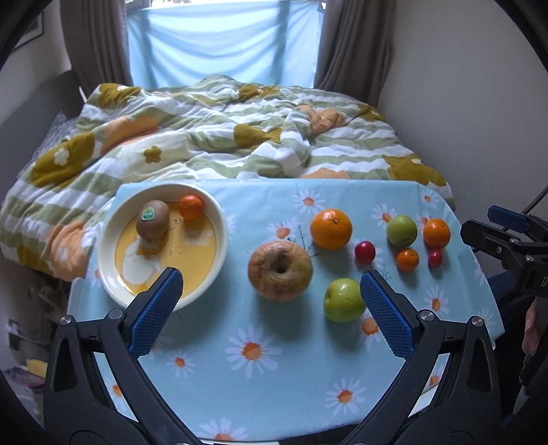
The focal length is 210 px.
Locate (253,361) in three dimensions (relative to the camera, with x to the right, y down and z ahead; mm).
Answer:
(-22, 172, 193)

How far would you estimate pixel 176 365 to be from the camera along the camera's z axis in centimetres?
17.6

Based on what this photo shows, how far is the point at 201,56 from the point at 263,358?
153.8cm

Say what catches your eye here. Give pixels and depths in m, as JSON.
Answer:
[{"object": "kiwi", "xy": [152, 219], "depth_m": 0.251}, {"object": "small tangerine", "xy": [190, 206], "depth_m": 0.274}, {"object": "brownish apple", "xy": [279, 270], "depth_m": 0.215}, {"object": "blue daisy cloth", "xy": [274, 359], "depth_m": 0.196}, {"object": "rumpled green-striped quilt", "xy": [212, 137], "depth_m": 0.680}, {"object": "green apple", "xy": [344, 300], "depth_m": 0.201}]

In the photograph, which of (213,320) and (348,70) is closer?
(213,320)

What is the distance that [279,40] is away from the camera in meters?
1.056

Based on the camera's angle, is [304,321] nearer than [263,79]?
Yes

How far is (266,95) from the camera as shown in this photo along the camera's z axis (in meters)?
0.961

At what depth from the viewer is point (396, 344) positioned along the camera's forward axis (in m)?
0.063

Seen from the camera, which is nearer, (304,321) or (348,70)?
(304,321)

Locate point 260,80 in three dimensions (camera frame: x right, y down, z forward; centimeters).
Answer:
(-8.2, -89.1, 126.7)

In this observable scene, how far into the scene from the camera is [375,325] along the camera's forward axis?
222mm

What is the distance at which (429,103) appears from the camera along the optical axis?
0.723 meters

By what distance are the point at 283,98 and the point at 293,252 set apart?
942 mm

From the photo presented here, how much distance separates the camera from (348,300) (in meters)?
0.199

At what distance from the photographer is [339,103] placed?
999 mm

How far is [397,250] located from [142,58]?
1.690 m

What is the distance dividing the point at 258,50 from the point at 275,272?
4.671 ft
